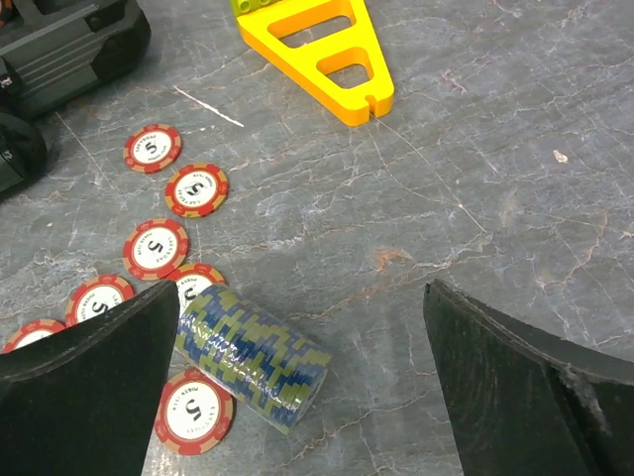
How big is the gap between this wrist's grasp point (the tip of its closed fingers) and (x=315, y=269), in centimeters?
8.9

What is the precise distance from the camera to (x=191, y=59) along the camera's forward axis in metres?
0.32

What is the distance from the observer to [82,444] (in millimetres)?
84

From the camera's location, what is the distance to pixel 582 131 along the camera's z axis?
0.27 metres

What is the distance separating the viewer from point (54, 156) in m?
0.29

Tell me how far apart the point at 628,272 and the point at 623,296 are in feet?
0.05

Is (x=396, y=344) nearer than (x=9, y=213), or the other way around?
(x=396, y=344)

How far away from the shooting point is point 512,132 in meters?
0.27

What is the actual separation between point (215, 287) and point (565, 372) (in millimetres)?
158

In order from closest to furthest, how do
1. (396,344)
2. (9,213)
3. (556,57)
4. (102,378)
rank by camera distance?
(102,378) → (396,344) → (9,213) → (556,57)

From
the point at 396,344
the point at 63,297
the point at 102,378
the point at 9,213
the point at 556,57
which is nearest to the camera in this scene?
the point at 102,378

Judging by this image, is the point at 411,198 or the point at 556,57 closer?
the point at 411,198

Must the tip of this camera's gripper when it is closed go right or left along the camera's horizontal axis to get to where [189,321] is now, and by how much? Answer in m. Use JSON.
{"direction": "left", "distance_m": 0.051}

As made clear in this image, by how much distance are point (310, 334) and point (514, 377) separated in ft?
0.47

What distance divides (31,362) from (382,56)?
296 mm

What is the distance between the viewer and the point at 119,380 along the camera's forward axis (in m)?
0.10

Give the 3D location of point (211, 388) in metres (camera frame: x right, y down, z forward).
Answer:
(-0.053, 0.075, 0.211)

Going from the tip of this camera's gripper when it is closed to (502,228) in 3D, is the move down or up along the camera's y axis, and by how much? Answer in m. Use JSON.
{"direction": "up", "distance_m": 0.023}

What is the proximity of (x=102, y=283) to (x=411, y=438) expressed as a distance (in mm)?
184

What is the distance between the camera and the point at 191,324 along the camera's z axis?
0.19 meters

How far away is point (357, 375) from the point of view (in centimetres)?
21.2

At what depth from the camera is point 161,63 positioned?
323 millimetres

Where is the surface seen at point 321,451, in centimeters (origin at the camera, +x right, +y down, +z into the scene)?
(0.2, 9.9, 19.7)

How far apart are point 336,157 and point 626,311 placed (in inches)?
6.96

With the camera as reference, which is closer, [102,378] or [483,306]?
[102,378]

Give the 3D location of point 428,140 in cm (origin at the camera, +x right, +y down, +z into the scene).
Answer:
(7.0, -6.2, 27.3)

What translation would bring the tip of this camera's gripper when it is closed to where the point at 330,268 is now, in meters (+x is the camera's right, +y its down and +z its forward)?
(0.013, 0.000, 0.089)
